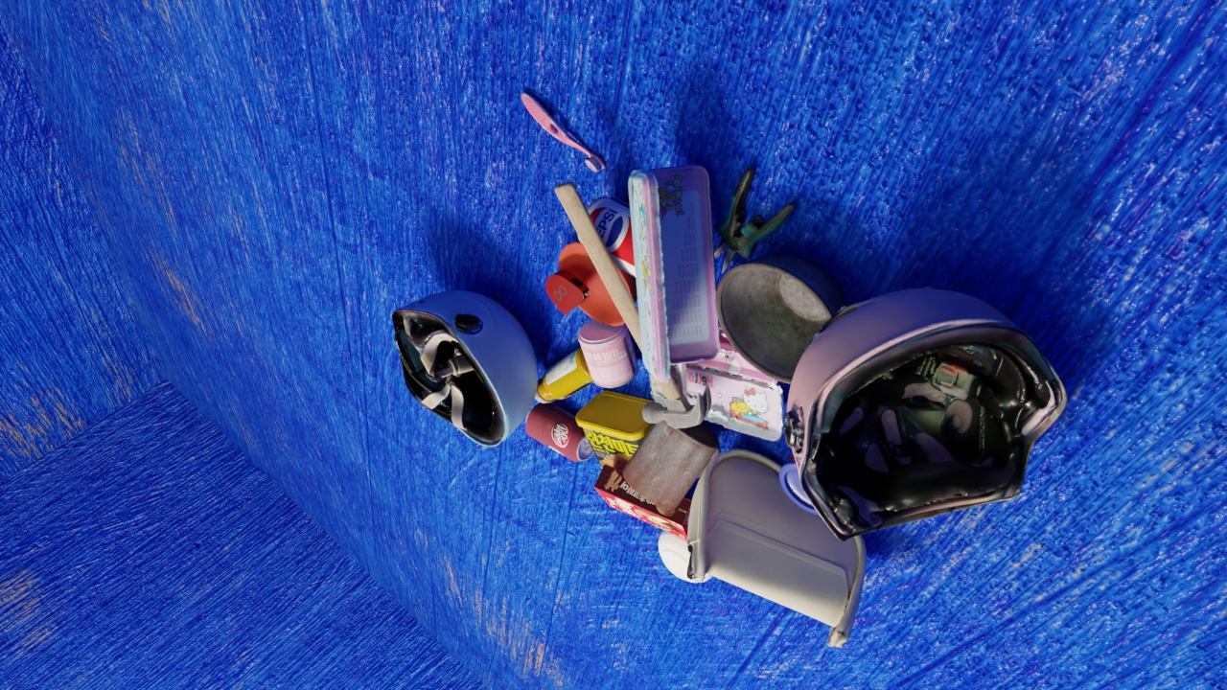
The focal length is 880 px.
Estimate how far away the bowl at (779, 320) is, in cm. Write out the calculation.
Opposite edges: (810, 262), (744, 358)
Real size across the view ≈ 12.0 cm
Apparent size = √((810 - 744)² + (358 - 262)²) = 116 px
Depth = focal length × real size / apparent size = 880 × 12.0 / 116 = 91.0 cm
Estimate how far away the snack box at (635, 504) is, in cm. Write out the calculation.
Opposite edges: (599, 472), (687, 528)
Real size across the view ≈ 15.1 cm
Apparent size = √((687 - 599)² + (528 - 472)²) = 104 px
Depth = focal length × real size / apparent size = 880 × 15.1 / 104 = 127.8 cm
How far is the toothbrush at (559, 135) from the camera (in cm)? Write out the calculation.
Opposite edges: (520, 96), (602, 169)
Real size across the view ≈ 12.8 cm
Apparent size = √((602 - 520)² + (169 - 96)²) = 110 px
Depth = focal length × real size / apparent size = 880 × 12.8 / 110 = 102.4 cm
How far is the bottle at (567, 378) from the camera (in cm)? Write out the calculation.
Opposite edges: (535, 398), (586, 364)
Real size across the view ≈ 9.0 cm
Apparent size = √((586 - 535)² + (398 - 364)²) = 61 px
Depth = focal length × real size / apparent size = 880 × 9.0 / 61 = 129.8 cm
